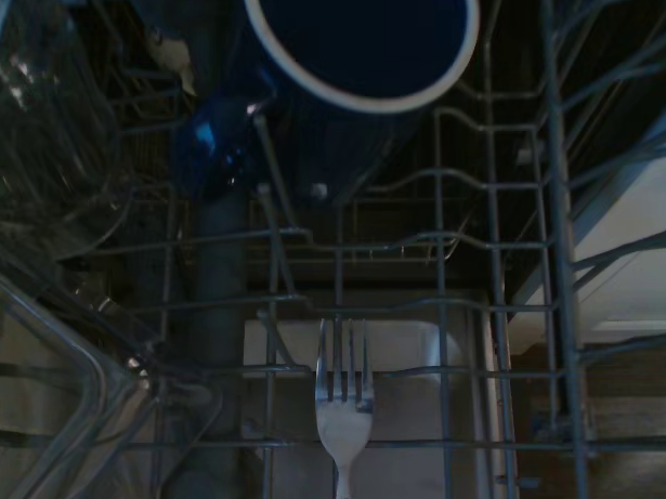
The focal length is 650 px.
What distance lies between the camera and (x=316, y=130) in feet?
0.758

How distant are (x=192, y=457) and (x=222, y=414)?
0.023m

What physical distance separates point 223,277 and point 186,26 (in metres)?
0.119

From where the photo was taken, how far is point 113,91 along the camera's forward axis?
363 millimetres

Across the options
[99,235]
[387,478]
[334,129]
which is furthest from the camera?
[387,478]

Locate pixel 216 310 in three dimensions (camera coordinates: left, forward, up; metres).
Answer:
(0.056, 0.313, -0.029)

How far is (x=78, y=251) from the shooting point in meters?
0.316

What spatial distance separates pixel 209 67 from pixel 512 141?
18.6 cm

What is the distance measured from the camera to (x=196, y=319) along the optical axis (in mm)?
315

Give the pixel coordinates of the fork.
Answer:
[341, 399]

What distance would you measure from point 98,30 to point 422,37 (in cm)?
19.2

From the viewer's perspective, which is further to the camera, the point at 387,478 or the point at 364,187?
the point at 387,478

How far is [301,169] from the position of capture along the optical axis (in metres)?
0.262

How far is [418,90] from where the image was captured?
221 millimetres

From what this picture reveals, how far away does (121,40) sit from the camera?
339 mm

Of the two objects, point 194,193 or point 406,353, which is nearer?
point 194,193

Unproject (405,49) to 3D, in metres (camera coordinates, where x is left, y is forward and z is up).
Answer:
(-0.026, 0.235, 0.072)

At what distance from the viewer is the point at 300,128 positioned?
0.763 feet

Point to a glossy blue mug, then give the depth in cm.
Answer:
[352, 56], 23.9 cm
